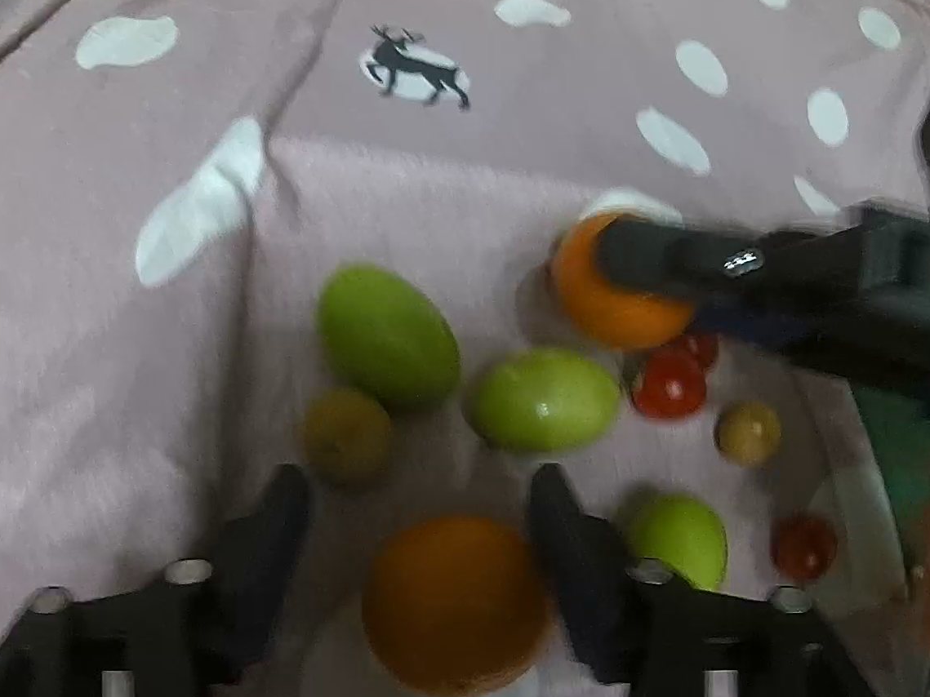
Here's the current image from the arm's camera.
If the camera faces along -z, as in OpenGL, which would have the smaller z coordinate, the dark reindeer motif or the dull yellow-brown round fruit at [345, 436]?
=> The dark reindeer motif
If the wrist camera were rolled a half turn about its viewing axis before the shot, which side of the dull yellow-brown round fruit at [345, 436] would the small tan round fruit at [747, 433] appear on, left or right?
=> Left
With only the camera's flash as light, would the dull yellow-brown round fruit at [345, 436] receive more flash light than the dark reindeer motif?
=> Yes
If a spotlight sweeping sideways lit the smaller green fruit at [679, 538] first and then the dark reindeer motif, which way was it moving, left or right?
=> Left
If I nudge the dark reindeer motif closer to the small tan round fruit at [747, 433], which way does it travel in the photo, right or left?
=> Right
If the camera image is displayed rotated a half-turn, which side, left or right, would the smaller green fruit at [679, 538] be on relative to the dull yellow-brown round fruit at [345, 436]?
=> Left
